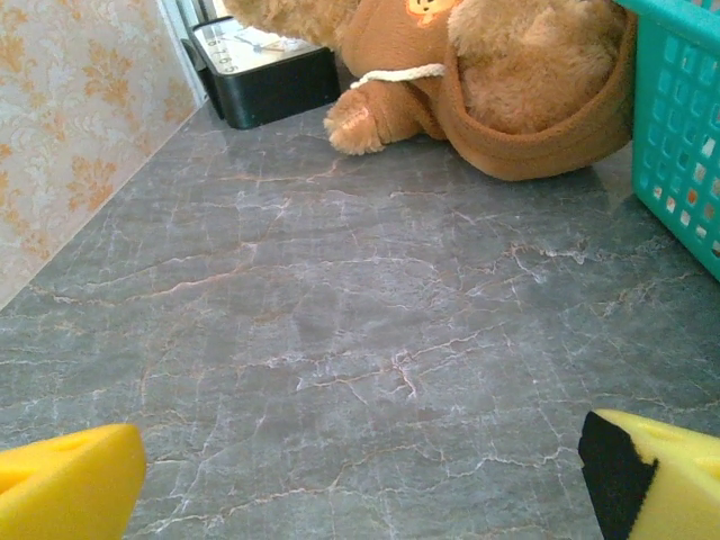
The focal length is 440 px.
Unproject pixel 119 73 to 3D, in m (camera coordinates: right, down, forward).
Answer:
(-0.206, -0.173, 0.385)

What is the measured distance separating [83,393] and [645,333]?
0.821 ft

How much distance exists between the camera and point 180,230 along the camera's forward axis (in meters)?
0.272

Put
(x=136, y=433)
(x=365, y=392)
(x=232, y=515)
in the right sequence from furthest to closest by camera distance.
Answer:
(x=365, y=392), (x=232, y=515), (x=136, y=433)

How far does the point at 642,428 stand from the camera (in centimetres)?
8.0

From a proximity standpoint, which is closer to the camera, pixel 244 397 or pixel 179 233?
pixel 244 397

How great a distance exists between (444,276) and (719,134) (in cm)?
12.2

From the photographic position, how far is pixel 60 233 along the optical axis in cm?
34.4

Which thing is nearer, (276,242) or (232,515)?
(232,515)

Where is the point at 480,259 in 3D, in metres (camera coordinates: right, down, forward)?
(0.065, -0.006, 0.227)

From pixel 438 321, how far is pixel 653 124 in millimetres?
136

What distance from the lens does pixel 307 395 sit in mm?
187

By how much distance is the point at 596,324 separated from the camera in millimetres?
194

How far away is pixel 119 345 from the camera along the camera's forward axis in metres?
0.216

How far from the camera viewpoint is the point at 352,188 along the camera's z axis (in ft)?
0.919

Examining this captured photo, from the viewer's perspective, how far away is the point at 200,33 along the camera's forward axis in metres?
0.397

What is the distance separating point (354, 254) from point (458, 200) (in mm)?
72

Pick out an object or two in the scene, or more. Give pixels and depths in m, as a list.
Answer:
- teddy bear [495,68]: 0.224 m
